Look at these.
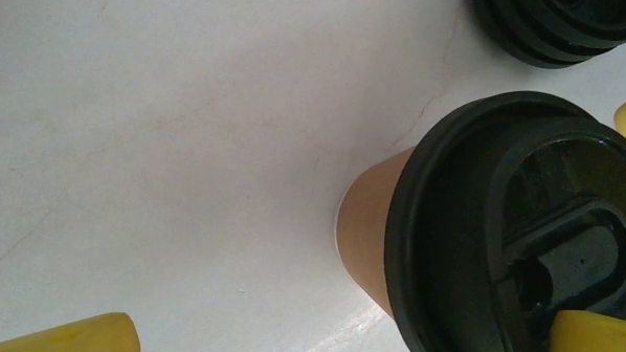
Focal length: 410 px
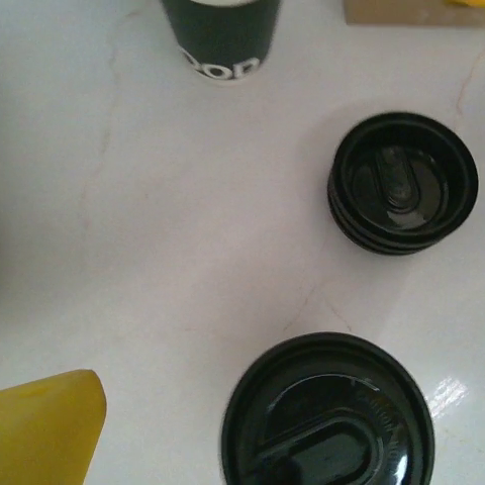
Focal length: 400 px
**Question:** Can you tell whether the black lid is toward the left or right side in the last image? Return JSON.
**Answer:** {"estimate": "right"}

